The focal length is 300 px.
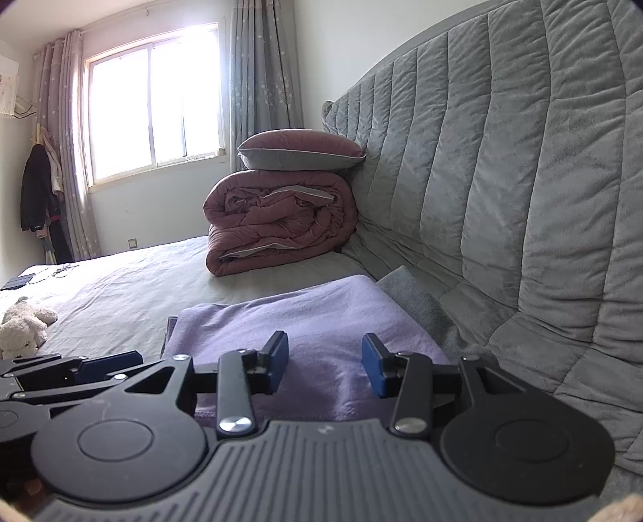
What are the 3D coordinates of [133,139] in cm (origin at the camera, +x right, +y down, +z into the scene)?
(-172.3, -116.6, 214.7)

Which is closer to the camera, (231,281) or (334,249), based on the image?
(231,281)

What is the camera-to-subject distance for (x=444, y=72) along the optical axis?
523 millimetres

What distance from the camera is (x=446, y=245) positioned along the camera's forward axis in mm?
530

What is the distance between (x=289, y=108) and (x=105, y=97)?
1815mm

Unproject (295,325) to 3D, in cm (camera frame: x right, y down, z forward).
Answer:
(-1.7, 3.7, 18.6)

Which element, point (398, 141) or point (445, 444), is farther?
point (398, 141)

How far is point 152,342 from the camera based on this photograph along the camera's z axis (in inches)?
21.86

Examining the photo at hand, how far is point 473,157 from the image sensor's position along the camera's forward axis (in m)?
0.455

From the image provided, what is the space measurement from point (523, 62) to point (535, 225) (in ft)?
0.924

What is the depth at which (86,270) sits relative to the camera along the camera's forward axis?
3.764 feet

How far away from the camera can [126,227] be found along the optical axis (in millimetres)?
2239

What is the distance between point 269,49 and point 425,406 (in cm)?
274.3

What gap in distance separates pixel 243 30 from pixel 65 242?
8.042 feet

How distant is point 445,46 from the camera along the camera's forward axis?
496 millimetres

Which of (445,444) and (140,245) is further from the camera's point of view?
(140,245)

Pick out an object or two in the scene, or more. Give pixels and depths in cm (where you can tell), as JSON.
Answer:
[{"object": "grey headboard", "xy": [523, 180], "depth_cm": 34.6}, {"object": "rolled maroon quilt", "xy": [277, 225], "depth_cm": 94.4}, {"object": "window", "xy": [152, 109]}]

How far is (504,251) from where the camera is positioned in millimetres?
384
